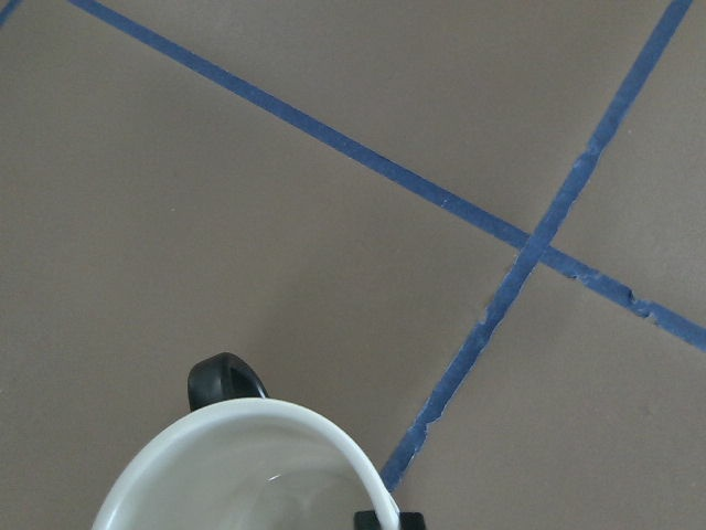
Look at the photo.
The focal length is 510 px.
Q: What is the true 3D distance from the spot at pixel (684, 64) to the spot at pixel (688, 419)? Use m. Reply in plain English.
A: The distance separating the spot at pixel (684, 64) and the spot at pixel (688, 419) is roughly 0.180 metres.
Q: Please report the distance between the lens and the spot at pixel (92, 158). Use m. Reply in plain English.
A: In this image, the depth of the spot at pixel (92, 158) is roughly 0.326 metres.
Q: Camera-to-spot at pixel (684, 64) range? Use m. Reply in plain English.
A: In this image, the depth of the spot at pixel (684, 64) is roughly 0.266 metres.
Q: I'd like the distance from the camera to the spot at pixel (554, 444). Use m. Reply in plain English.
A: The distance from the camera to the spot at pixel (554, 444) comes out to 0.234 metres.
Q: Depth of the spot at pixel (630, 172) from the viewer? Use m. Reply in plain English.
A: The spot at pixel (630, 172) sits 0.258 metres from the camera.
